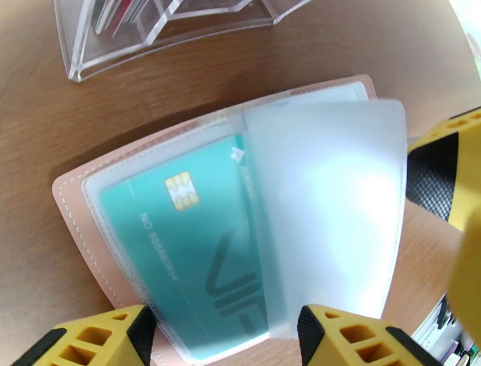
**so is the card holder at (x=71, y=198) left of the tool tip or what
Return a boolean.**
true

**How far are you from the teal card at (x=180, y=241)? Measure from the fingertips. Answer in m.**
0.036

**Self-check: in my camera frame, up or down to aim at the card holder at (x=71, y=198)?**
up

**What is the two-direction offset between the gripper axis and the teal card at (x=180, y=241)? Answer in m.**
0.020 left, 0.026 up

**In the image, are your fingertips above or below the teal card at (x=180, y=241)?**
below

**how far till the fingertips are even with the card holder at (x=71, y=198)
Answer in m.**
0.012

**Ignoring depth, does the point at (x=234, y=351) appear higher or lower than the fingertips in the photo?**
lower

